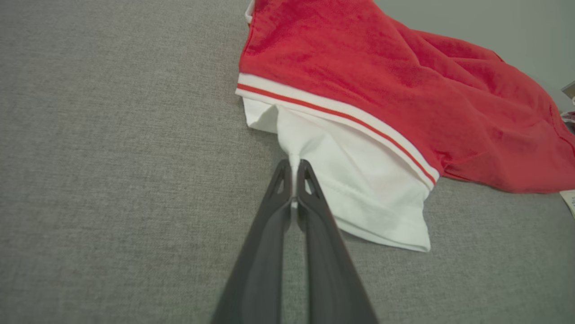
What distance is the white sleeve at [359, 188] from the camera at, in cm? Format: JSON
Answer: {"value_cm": 13.2}
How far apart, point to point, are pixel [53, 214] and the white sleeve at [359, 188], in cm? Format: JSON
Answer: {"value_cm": 16.7}
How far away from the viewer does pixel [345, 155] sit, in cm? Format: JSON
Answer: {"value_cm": 12.9}
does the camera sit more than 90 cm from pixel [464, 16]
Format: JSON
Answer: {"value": false}
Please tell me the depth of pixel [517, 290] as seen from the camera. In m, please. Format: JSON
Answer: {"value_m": 0.150}
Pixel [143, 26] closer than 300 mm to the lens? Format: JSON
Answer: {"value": true}
